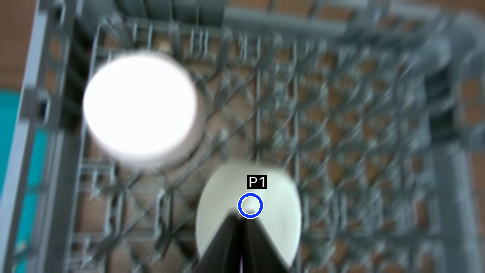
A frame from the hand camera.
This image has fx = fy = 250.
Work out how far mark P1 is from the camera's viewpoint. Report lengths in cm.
Approximately 19.0 cm
